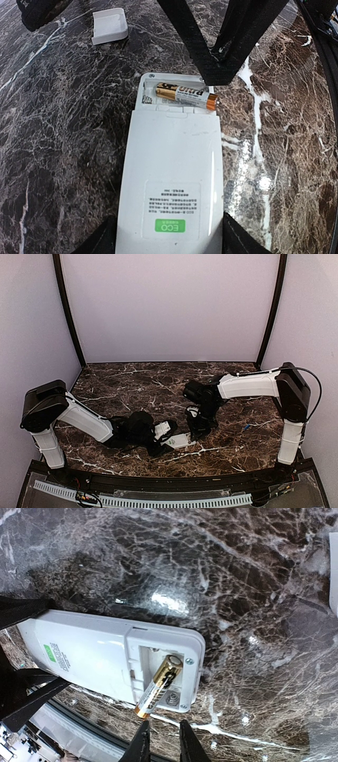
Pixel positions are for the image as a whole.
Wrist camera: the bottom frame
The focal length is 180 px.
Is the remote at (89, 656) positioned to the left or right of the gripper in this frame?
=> Left
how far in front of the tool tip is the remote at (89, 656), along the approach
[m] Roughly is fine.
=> 0.02 m
